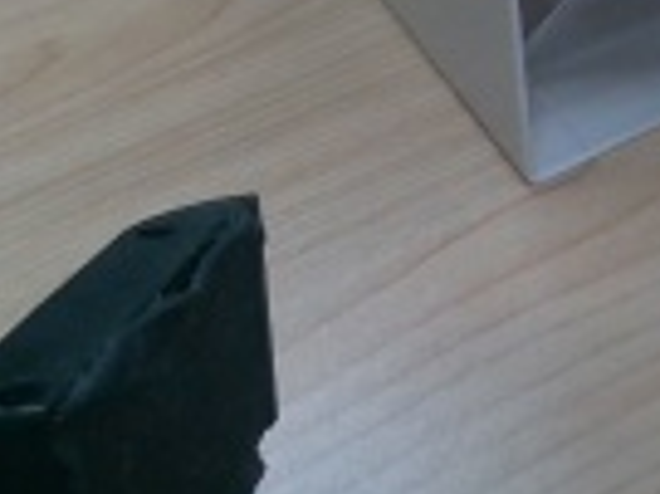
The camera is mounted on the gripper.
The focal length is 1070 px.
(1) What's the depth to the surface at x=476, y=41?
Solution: Around 22.3 centimetres.
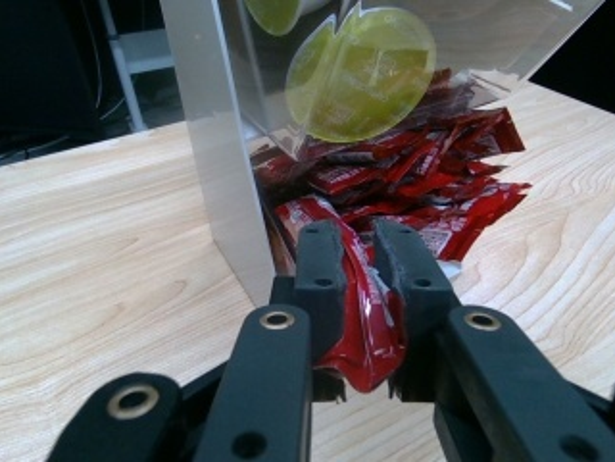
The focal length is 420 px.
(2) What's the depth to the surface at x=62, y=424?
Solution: Around 21.6 centimetres.
